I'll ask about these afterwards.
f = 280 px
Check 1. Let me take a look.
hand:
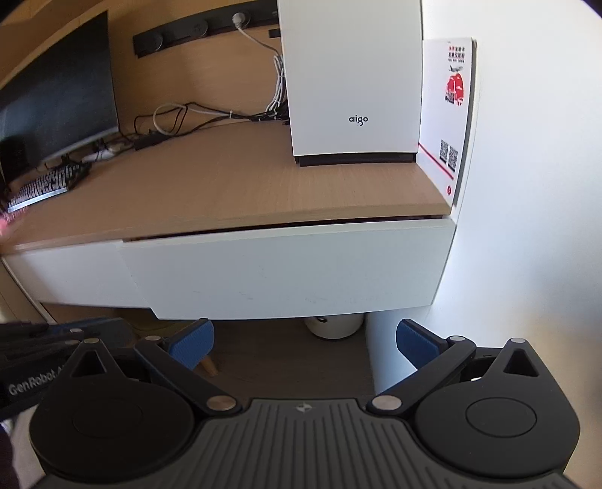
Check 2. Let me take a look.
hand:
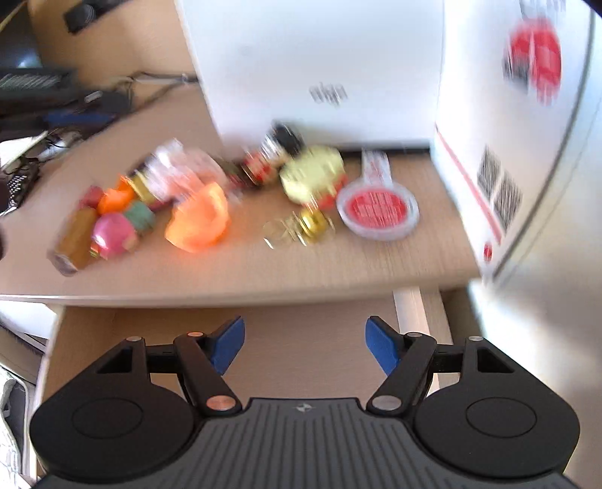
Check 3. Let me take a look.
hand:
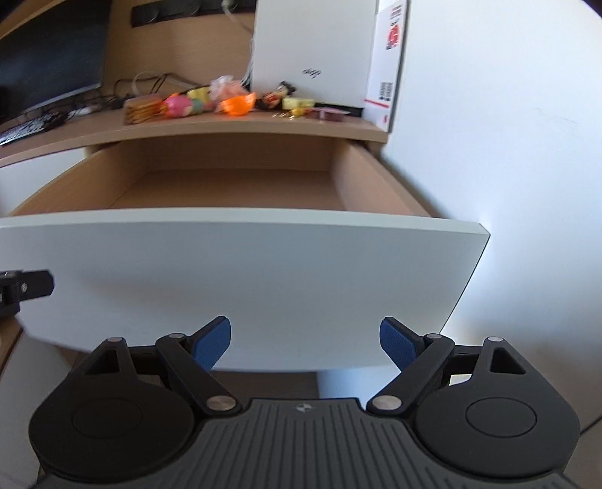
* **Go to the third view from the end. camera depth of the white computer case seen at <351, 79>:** 335 mm
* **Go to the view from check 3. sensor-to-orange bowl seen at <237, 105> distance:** 376 mm
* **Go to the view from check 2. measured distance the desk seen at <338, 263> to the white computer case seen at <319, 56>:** 180 mm
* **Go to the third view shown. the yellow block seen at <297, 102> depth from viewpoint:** 409 mm
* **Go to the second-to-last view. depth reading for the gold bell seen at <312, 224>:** 224 mm
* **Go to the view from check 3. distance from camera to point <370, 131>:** 364 mm
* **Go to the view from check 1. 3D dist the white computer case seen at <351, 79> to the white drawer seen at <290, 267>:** 268 mm
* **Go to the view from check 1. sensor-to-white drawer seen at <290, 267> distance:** 356 mm
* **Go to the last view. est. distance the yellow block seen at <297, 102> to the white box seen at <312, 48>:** 127 mm
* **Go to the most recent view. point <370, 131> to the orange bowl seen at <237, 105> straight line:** 197 mm
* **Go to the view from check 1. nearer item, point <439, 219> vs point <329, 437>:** point <329, 437>
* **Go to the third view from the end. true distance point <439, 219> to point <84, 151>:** 1096 mm
